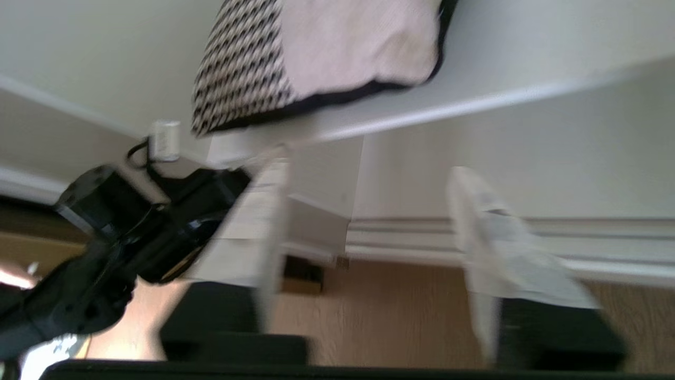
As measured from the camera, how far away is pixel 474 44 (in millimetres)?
316

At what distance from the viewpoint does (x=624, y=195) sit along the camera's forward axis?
578mm

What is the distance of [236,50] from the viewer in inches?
16.73

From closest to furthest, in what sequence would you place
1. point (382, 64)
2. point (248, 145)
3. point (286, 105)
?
1. point (382, 64)
2. point (286, 105)
3. point (248, 145)

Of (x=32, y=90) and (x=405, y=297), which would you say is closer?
(x=32, y=90)

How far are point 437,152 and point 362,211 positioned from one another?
0.251m

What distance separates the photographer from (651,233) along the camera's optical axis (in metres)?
0.542

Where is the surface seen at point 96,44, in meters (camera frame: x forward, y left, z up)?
(0.499, 0.358, 0.219)

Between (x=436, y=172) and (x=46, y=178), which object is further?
(x=436, y=172)

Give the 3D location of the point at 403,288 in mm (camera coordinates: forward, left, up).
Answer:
(864, -169, -248)

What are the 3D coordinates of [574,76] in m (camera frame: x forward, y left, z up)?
(0.255, -0.181, 0.088)

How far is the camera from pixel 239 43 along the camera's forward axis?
0.421 meters

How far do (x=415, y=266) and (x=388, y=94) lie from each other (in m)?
0.590

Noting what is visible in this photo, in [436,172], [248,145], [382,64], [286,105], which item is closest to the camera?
[382,64]

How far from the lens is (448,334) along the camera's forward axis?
2.509 feet

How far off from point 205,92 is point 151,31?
0.184 m

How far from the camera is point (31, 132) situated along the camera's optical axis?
45.8cm

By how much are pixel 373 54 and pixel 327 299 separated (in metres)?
0.852

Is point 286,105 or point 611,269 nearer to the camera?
point 286,105

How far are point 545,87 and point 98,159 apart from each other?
586mm

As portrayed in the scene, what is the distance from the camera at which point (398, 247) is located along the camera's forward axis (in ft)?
2.716

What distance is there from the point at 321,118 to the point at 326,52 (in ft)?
0.427

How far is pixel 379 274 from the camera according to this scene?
3.018ft
